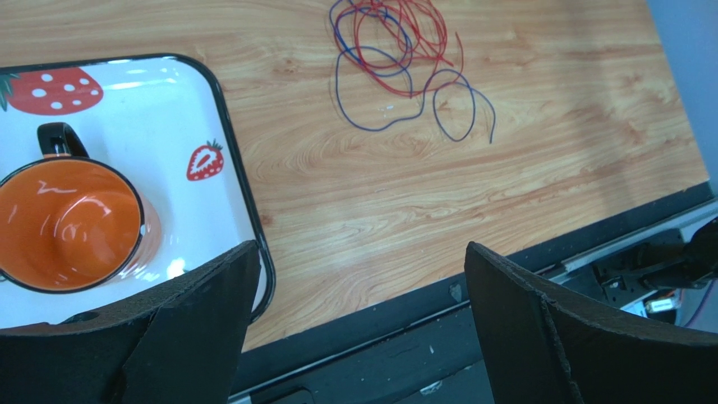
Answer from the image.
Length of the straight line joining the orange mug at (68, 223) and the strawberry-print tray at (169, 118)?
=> My estimate is 0.123m.
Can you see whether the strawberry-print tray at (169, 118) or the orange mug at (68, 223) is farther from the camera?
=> That's the strawberry-print tray.
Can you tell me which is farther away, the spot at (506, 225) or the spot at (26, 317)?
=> The spot at (506, 225).
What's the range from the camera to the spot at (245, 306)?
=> The camera is 0.129m from the spot at (245, 306).
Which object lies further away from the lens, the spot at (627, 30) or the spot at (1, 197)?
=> It's the spot at (627, 30).
